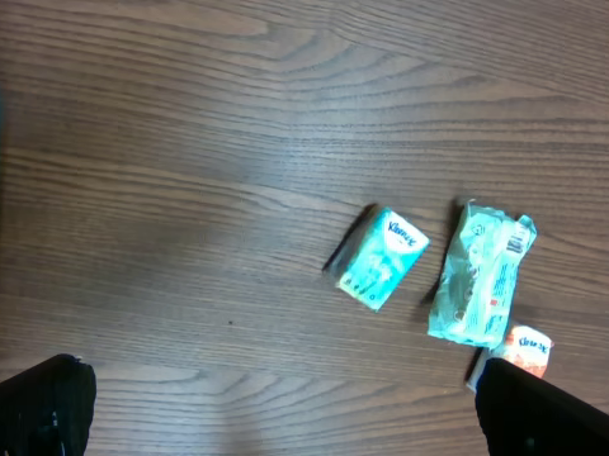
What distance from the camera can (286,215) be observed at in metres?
0.336

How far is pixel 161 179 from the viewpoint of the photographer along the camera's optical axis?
12.20 inches

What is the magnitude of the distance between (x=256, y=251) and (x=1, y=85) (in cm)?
21.9

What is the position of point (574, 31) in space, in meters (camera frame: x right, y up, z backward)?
(0.230, 0.169, -0.363)

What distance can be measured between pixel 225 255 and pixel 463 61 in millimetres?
253

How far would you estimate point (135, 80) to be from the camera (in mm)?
293

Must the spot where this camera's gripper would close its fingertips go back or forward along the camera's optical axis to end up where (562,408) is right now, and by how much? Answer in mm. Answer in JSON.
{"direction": "back", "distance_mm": 24}

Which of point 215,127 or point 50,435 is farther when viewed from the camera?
point 215,127

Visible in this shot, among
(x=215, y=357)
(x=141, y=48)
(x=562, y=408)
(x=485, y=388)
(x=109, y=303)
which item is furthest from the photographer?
(x=215, y=357)

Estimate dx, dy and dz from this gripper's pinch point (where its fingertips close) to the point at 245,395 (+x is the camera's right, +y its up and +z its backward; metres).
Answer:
(-0.046, -0.113, -0.263)

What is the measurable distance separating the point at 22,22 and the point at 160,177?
0.457 feet

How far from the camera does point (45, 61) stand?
0.913ft

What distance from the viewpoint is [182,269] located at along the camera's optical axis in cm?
32.5

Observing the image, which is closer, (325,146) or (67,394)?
(67,394)

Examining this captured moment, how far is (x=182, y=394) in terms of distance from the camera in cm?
34.5

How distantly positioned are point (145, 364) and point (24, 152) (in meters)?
0.188

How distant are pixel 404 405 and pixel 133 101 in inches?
14.02

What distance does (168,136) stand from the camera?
30.5 cm

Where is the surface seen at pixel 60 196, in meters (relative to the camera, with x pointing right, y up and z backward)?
(-0.182, 0.023, -0.296)

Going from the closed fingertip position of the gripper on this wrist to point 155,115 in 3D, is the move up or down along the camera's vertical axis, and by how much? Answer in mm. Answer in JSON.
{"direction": "up", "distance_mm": 118}

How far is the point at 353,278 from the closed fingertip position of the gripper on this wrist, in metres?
0.237

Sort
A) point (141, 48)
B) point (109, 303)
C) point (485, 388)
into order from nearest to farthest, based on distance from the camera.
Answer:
point (485, 388) < point (141, 48) < point (109, 303)

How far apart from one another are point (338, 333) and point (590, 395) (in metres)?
0.291

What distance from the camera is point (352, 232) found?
350 mm

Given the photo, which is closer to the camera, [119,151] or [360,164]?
[119,151]

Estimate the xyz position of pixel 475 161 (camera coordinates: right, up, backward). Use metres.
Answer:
(0.147, 0.058, -0.364)

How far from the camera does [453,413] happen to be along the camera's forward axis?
0.409 m
